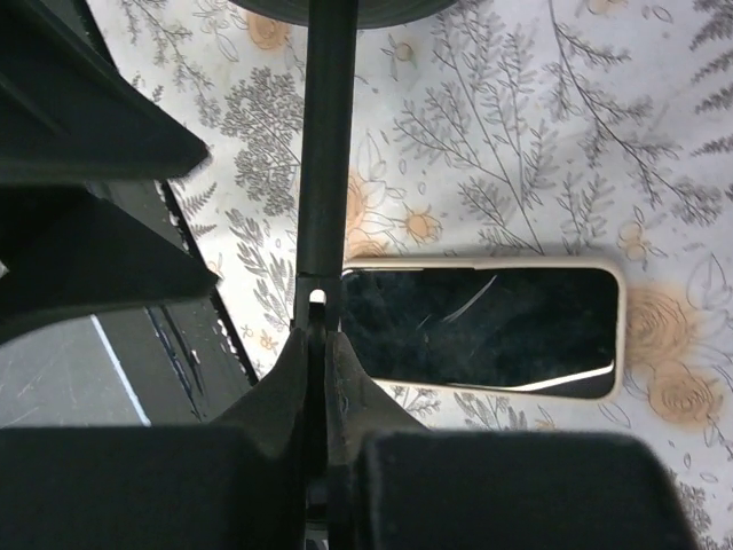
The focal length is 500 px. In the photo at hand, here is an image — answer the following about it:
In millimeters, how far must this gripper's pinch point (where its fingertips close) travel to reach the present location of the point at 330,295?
33

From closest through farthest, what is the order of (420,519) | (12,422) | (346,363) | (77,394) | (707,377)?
(420,519), (346,363), (707,377), (77,394), (12,422)

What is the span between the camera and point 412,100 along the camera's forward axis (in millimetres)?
259

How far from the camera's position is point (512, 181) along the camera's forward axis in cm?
25.4

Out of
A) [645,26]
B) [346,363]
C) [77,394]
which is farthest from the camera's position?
[77,394]

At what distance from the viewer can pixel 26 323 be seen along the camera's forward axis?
0.194 m

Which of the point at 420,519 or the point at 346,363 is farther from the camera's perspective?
the point at 346,363

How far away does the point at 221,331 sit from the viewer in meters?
0.346

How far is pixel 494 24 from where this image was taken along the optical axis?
23.8 centimetres

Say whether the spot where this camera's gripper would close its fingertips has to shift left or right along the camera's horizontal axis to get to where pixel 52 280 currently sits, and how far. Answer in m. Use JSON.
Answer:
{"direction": "left", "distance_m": 0.120}

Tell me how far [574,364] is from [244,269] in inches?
8.04

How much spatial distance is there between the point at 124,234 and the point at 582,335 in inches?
8.79

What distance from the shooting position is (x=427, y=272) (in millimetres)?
270

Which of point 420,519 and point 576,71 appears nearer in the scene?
point 420,519

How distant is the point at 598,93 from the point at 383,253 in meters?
0.131

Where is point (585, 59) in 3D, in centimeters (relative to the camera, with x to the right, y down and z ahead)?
(9.7, -9.6, 22.9)

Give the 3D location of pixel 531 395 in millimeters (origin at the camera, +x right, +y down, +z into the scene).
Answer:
(91, 67, 281)

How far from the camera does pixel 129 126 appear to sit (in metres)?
0.130

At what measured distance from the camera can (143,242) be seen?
0.216 meters

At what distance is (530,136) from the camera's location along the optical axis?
246mm

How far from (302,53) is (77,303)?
17.6 centimetres

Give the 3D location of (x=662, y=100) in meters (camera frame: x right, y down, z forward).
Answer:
(0.127, -0.075, 0.224)

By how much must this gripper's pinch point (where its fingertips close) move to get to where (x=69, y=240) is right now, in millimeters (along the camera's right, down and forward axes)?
(-119, -36, 61)

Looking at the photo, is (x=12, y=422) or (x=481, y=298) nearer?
(x=481, y=298)

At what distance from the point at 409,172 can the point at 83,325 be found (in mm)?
308

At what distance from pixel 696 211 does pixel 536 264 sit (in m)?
0.070

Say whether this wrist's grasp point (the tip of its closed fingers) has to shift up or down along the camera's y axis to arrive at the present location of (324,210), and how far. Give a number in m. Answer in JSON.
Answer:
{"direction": "up", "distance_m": 0.043}
